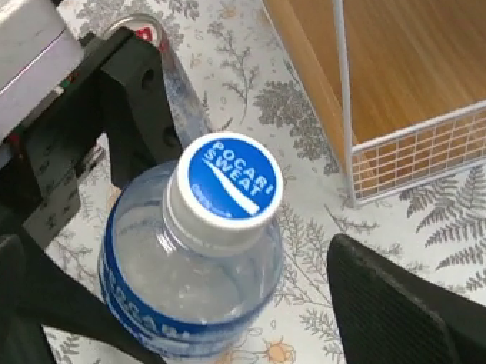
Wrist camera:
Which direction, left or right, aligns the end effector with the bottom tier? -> right
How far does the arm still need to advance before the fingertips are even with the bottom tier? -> 26.0cm
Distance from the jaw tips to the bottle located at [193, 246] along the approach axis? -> 0.5cm
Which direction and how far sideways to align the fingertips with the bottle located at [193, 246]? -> 0.5cm right
